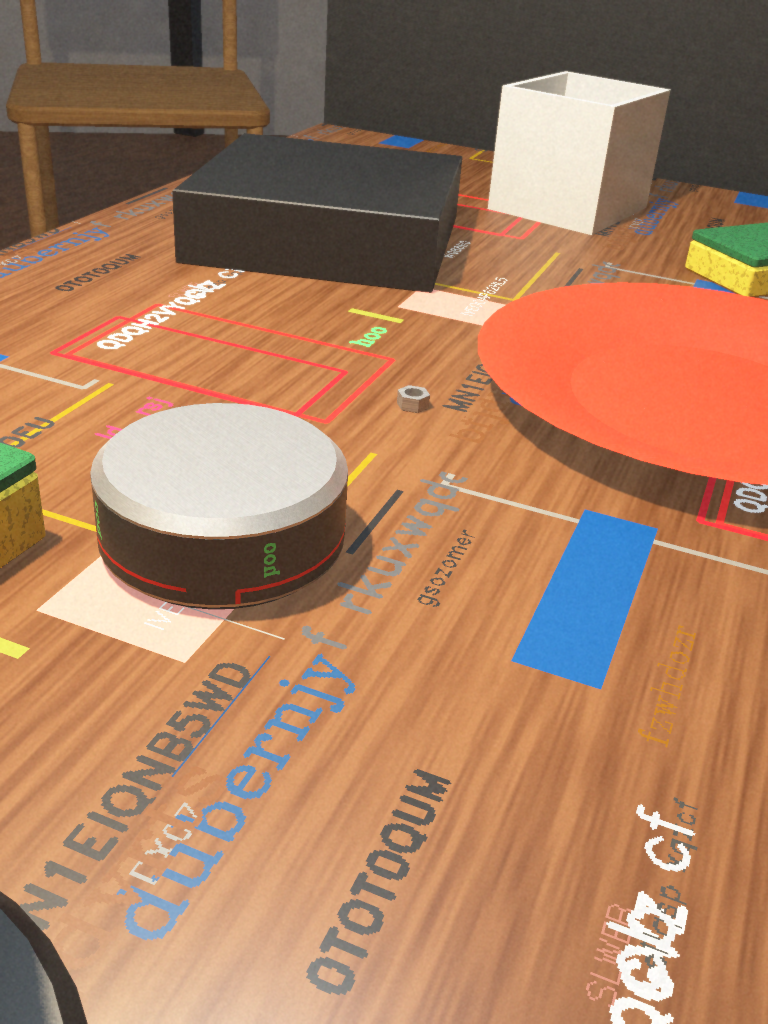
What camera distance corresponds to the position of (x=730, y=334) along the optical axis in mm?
531

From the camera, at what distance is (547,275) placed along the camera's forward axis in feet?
2.03

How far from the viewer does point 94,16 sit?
3.25 m

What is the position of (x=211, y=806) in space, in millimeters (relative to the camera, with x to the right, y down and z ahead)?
(-44, 75, 258)

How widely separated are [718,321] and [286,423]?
0.935 ft

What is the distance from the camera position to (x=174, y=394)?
451 mm

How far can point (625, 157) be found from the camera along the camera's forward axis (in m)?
0.69

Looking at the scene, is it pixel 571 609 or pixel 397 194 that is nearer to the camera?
pixel 571 609

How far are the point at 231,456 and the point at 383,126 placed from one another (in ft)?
2.28

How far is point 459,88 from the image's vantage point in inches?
35.39

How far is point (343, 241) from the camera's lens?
571 mm

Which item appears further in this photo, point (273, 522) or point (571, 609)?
point (571, 609)

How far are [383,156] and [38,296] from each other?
25.3cm

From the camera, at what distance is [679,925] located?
23.8 cm

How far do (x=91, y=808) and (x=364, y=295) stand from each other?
1.232 feet

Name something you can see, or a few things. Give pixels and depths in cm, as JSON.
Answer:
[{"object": "can", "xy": [219, 505], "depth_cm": 31.3}, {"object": "bin", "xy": [576, 150], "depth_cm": 67.6}]

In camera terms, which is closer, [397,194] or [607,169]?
[397,194]

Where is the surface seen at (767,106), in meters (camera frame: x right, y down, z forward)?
(0.307, -0.324, 0.812)
